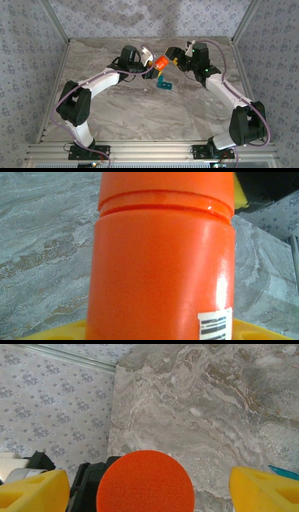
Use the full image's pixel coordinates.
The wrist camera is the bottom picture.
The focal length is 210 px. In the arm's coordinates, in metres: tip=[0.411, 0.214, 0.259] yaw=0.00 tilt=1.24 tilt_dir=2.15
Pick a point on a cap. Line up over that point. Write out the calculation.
Cap: at (145, 487)
Going straight down, the gripper lands at: (179, 480)
Gap right in the picture: about -0.011 m
Gap up in the picture: about -0.003 m
Picture right, in the arm's axes = (cos(yaw), sin(yaw)) = (cos(0.00), sin(0.00)) = (1.000, 0.000)
Picture up, in the arm's axes = (-sin(yaw), cos(yaw)) = (0.000, 1.000)
Move = gap right * picture right + gap up * picture up = -0.011 * (1.000, 0.000) + (-0.003) * (0.000, 1.000) = (-0.011, -0.003) m
New position = tip + move = (0.411, 0.214) + (-0.011, -0.003) = (0.400, 0.211) m
Length of the move = sqrt((-0.011)^2 + (-0.003)^2) = 0.011 m
Lined up before moving (within 0.02 m)? 0.011 < 0.02, so yes
